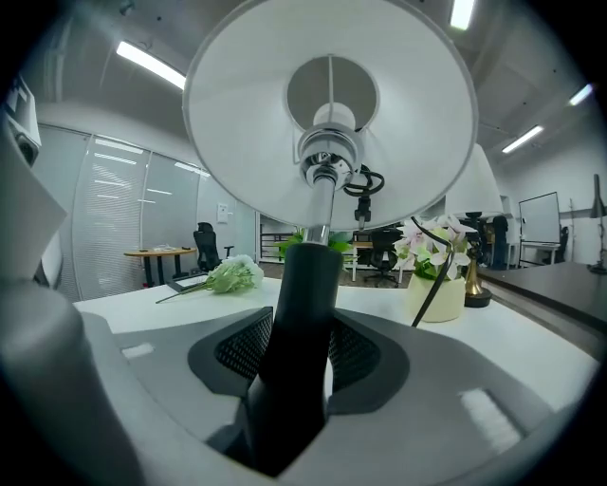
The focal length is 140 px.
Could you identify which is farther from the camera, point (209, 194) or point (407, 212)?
point (209, 194)

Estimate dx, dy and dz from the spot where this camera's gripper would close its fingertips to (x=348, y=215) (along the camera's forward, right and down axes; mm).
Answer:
(66, 64, -82)

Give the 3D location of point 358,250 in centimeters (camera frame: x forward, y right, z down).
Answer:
(299.1, 120.7, 24.6)

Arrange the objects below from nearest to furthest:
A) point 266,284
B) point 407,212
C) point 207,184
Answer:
point 407,212 → point 266,284 → point 207,184

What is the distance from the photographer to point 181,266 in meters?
2.10

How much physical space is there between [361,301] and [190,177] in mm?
3433

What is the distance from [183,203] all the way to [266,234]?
8.382ft

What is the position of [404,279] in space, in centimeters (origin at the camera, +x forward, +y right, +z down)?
(249.7, 207.3, 82.8)

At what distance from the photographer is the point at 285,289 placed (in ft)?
0.28

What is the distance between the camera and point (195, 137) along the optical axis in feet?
0.34

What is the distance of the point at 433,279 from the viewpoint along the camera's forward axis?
0.628ft

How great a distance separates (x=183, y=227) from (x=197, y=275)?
2641 millimetres

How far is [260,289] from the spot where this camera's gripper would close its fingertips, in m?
0.30

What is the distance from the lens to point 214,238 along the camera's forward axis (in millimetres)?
2186

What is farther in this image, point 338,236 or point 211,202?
point 211,202

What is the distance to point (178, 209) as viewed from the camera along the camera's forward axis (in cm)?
214.8

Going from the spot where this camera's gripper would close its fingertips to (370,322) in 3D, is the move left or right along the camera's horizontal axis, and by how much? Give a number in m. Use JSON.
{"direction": "right", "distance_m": 0.047}

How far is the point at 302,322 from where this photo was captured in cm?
7.5

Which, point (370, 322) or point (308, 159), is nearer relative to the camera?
point (370, 322)

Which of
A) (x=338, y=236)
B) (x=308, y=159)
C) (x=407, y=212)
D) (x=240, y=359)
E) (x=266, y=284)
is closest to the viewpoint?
(x=240, y=359)

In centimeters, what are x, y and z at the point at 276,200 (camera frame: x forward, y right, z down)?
(16.9, -3.2, -4.6)

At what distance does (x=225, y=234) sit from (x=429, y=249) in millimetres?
3719

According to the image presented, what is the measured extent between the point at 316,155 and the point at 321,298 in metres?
0.11

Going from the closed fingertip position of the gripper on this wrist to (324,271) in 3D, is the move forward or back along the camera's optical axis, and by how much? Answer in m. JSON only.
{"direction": "back", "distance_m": 0.025}

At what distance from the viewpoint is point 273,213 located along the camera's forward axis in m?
0.18

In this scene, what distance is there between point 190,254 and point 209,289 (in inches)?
106.41

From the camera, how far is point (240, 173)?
0.460 ft
